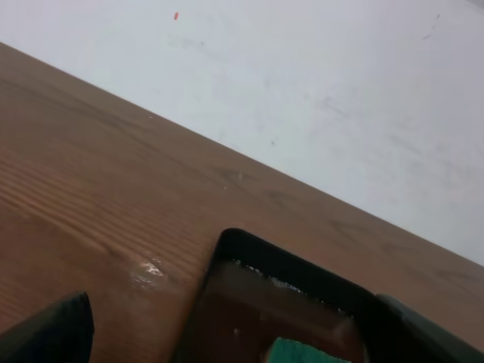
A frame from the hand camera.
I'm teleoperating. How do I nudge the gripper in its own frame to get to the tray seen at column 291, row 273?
0.064 m to the right, 0.160 m down, 0.208 m forward.

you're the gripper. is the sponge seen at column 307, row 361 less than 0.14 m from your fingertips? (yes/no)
No.

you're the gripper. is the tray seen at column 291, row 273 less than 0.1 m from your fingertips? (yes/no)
No.

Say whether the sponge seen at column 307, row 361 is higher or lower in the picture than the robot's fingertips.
Lower.

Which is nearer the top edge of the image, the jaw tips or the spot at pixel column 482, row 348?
The jaw tips.

